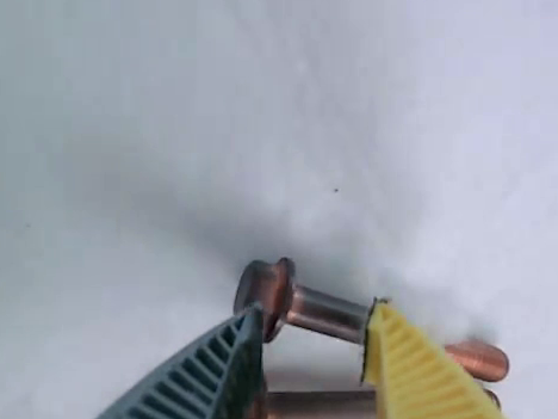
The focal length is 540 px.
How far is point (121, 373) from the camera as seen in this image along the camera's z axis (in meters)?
0.14

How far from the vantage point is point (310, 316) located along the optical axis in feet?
0.42

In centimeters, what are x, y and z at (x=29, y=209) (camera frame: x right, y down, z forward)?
(-5.9, 0.0, 13.0)

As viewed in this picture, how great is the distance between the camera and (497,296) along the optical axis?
0.14m

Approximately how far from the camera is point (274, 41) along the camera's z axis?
13.0 cm

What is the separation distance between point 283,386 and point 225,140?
0.217 ft

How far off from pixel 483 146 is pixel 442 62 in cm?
2.4

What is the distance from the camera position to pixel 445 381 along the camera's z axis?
0.328ft

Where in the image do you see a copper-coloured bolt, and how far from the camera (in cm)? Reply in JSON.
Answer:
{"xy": [315, 308], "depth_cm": 13.0}

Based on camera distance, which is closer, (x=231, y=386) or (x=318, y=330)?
(x=231, y=386)

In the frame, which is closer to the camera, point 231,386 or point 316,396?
point 231,386

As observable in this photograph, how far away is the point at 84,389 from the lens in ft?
0.45

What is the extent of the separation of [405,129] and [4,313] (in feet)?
0.36

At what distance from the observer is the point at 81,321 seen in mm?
134

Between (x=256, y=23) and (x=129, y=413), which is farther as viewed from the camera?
(x=256, y=23)

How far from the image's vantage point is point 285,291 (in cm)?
12.7

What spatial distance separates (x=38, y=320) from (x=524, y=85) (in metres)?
0.14

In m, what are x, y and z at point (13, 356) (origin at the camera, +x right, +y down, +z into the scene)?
(-0.065, 0.036, 0.134)
